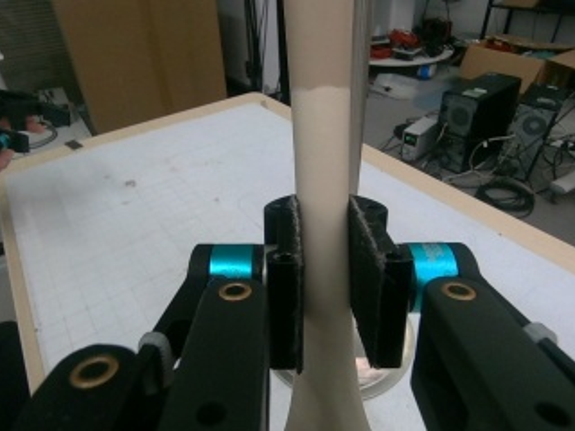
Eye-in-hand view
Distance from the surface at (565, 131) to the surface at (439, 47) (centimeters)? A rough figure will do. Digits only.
120
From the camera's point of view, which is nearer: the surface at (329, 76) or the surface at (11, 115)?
surface at (329, 76)
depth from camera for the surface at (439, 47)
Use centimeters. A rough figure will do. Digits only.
287
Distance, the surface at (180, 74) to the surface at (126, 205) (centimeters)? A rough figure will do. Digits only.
174
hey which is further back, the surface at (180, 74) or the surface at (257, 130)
surface at (180, 74)
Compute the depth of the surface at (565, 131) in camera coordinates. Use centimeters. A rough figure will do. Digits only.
204
